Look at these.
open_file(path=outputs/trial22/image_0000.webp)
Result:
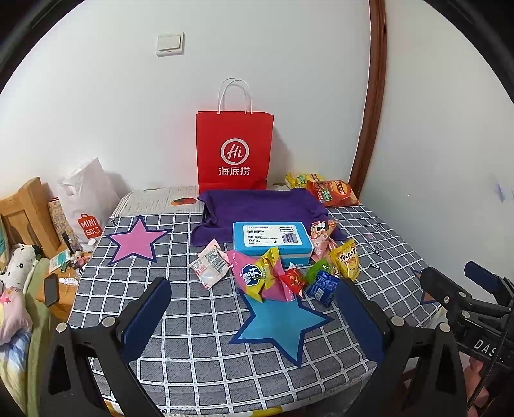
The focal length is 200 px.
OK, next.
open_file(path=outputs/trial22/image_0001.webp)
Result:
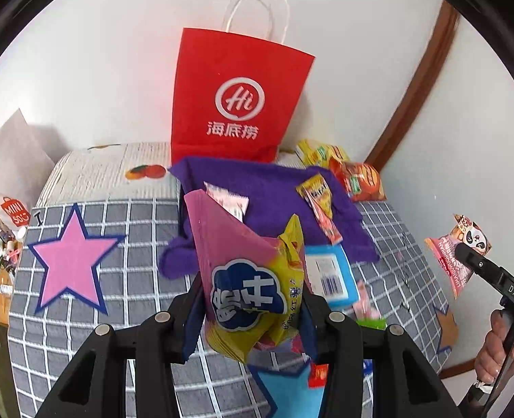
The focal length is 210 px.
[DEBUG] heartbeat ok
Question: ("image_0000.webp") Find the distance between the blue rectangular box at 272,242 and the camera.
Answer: 0.38 m.

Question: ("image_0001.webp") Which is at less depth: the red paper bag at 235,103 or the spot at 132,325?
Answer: The spot at 132,325.

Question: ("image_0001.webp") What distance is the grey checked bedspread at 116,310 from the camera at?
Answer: 0.19 m.

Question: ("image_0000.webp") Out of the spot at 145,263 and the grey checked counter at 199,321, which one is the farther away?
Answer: The spot at 145,263.

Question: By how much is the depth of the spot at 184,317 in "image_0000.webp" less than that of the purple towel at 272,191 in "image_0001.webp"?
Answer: 0.13 m.

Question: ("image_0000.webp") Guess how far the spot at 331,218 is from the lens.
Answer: 0.57 m.

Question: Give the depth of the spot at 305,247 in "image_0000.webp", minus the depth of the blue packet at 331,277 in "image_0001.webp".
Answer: 0.13 m.

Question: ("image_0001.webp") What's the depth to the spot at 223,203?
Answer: 0.32 m.

